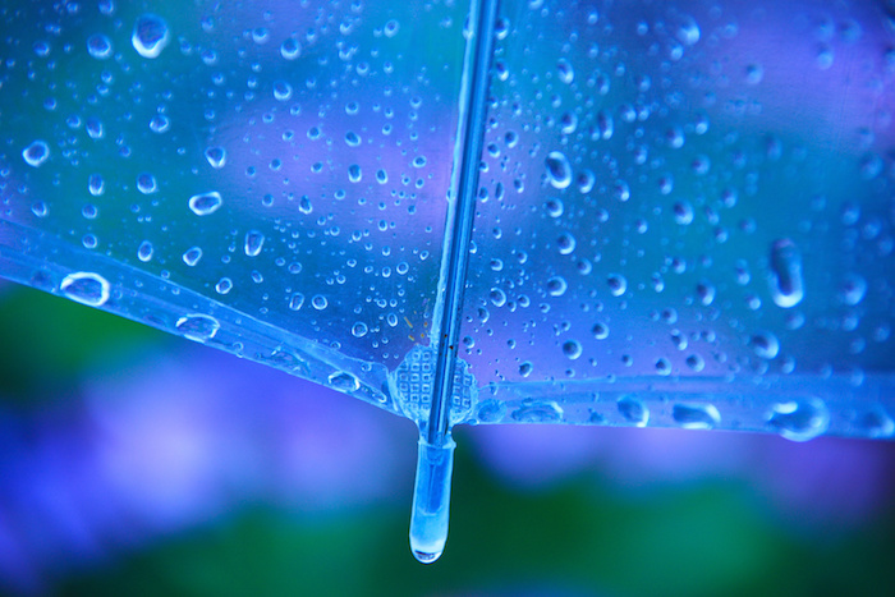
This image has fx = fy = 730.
Q: To grasp the blue plastic shaft at column 431, row 500, what opening width is needed (cm)?
A: 0.6 cm
Q: How long is it, the blue plastic shaft at column 431, row 500 (cm)?
A: 2.0 cm
Q: Say the depth of the blue plastic shaft at column 431, row 500.
[A] 22.6 cm
[B] 11.1 cm
A: B
